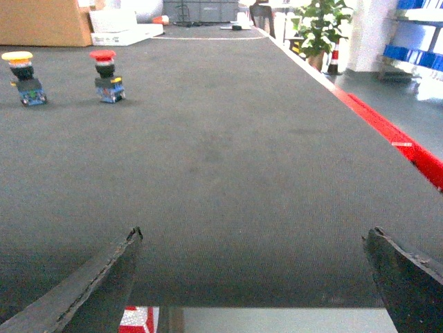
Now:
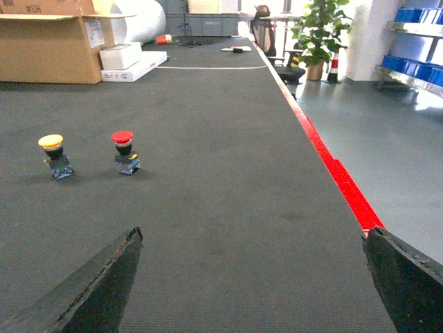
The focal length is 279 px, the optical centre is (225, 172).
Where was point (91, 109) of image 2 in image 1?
[77, 62]
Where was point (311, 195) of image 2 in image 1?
[323, 117]
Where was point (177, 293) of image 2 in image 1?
[159, 193]
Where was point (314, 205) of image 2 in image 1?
[328, 124]
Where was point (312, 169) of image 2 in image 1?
[322, 100]
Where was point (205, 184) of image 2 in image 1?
[199, 109]
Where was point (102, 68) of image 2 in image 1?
[92, 31]
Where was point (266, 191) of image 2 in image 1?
[271, 115]
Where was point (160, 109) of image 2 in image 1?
[153, 63]
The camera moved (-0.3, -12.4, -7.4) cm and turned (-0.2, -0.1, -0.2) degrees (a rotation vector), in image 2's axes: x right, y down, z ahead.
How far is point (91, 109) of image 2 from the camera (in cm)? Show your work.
Match in image 1: (77, 62)
Lens distortion: small
With the camera's turn undone = (77, 62) rotated by (0.2, 0.1, 0.2) degrees = (78, 60)
Disparity in y = 60 − 109 = -49 px
Pixels from centre = 60 − 172 = -112 px
Depth = (focal length × move down − pixels from centre × move ahead) / disparity = (279 × (-12.4) − (-112) × (-7.4)) / (-49) = (-3459.6 − 828.8) / (-49) = -4288.4 / (-49) = 87.5 cm
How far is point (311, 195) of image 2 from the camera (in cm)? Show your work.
Match in image 1: (323, 117)
Lens distortion: small
With the camera's turn undone = (323, 117) rotated by (0.2, 0.1, 0.2) degrees = (324, 116)
Disparity in y = 116 − 195 = -79 px
Pixels from centre = 116 − 172 = -56 px
Depth = (focal length × move down − pixels from centre × move ahead) / disparity = (279 × (-12.4) − (-56) × (-7.4)) / (-79) = (-3459.6 − 414.4) / (-79) = -3874 / (-79) = 49.0 cm
